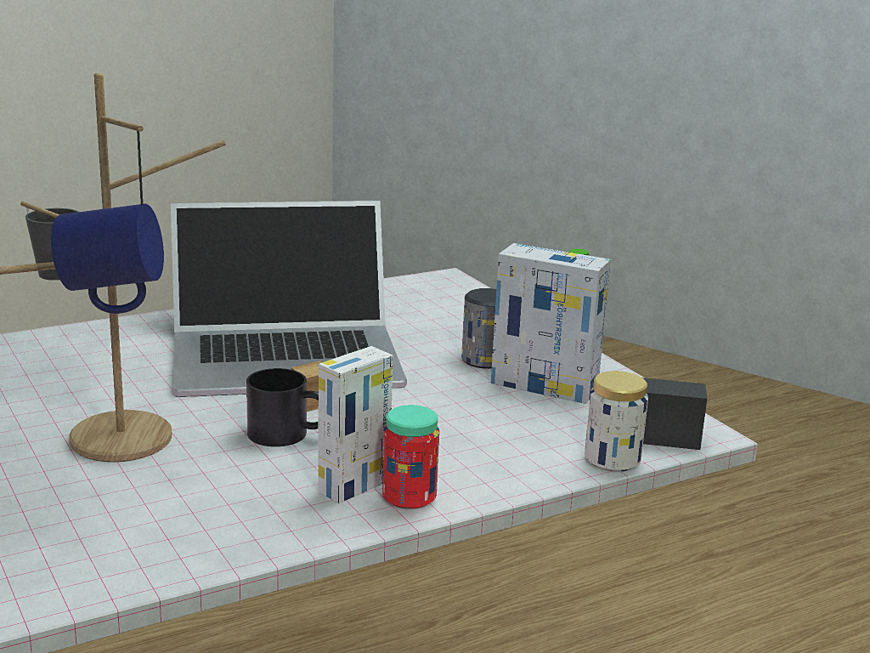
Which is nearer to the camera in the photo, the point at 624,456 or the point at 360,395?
the point at 360,395

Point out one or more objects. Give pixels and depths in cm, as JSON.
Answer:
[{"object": "can", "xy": [478, 327], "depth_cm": 184.1}, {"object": "jar", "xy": [616, 421], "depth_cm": 153.3}]

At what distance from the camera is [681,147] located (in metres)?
4.170

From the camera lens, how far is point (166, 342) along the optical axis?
1.917 meters

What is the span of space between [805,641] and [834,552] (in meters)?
0.443

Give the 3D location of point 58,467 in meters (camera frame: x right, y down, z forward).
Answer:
(-0.479, 0.179, 1.519)

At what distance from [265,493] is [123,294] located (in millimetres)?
2875

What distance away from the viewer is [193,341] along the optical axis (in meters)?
1.893

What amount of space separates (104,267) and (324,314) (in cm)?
64.7

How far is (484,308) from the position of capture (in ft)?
5.996

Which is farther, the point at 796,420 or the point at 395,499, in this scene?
the point at 796,420

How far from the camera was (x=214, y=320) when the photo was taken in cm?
194.0

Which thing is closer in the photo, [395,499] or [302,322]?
[395,499]

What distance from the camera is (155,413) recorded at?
1673 mm

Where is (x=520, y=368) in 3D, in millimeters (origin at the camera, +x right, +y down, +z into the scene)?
(128, 63, 1785)

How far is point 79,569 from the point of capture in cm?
130.7

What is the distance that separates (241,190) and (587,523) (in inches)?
81.26

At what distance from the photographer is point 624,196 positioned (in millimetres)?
4344
